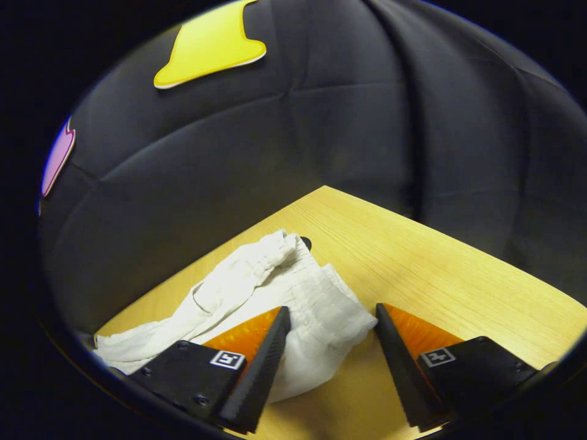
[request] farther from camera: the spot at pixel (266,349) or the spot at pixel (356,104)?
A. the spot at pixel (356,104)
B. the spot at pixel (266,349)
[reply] A. the spot at pixel (356,104)
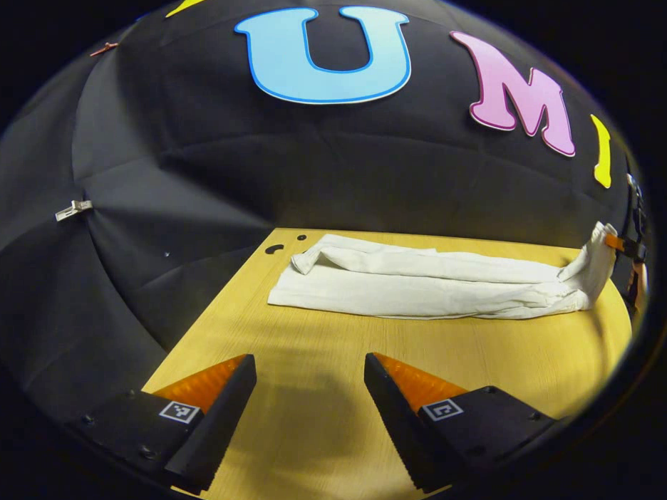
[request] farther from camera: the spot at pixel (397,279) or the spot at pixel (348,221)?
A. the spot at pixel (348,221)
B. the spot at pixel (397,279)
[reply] A. the spot at pixel (348,221)
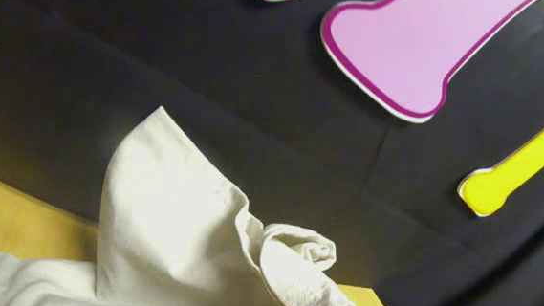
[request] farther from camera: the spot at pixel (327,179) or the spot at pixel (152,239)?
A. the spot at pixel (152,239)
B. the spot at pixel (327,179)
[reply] B. the spot at pixel (327,179)
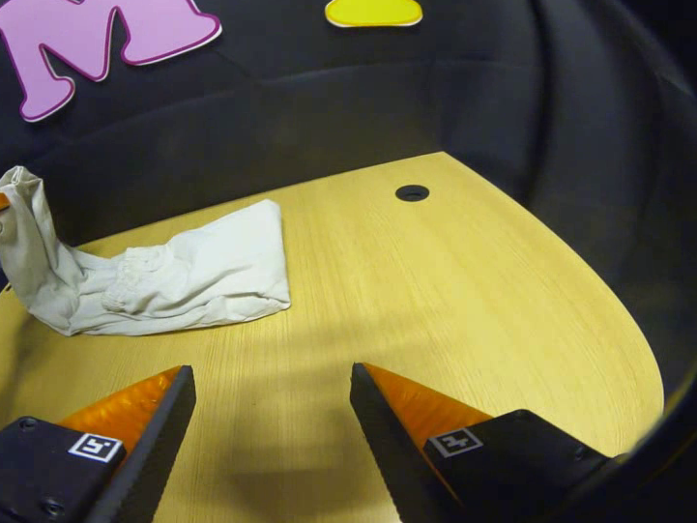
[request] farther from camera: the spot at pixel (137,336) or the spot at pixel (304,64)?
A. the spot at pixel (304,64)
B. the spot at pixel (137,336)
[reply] A. the spot at pixel (304,64)
